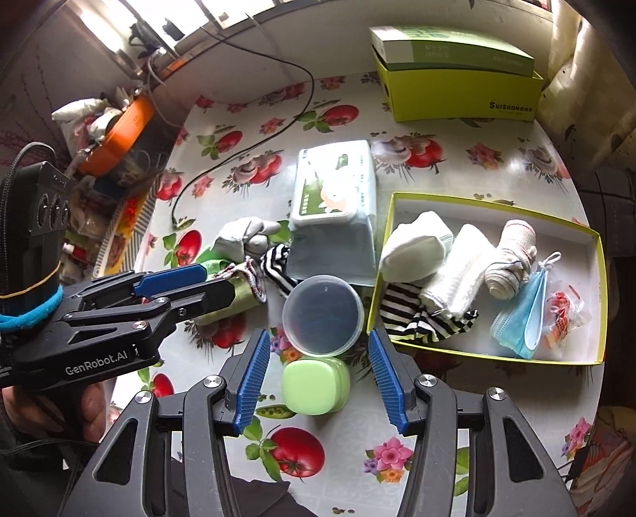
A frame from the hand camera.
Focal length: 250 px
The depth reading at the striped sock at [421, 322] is 19.6cm.
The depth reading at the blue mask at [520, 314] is 16.5cm.
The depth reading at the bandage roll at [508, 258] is 16.8cm.
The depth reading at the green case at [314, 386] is 18.3cm.
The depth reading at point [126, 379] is 34.7cm.
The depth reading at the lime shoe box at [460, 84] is 22.9cm.
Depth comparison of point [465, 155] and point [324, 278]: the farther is point [465, 155].
